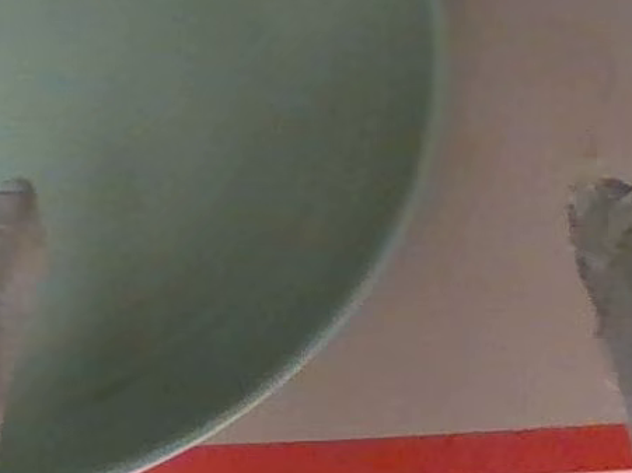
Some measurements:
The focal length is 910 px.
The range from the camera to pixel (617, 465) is 185 millimetres.
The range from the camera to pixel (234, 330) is 164 millimetres.
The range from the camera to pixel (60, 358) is 163 millimetres.
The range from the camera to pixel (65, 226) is 173 millimetres.
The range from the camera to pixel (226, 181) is 183 millimetres.
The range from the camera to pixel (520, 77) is 213 millimetres.
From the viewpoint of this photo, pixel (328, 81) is 192 millimetres away.
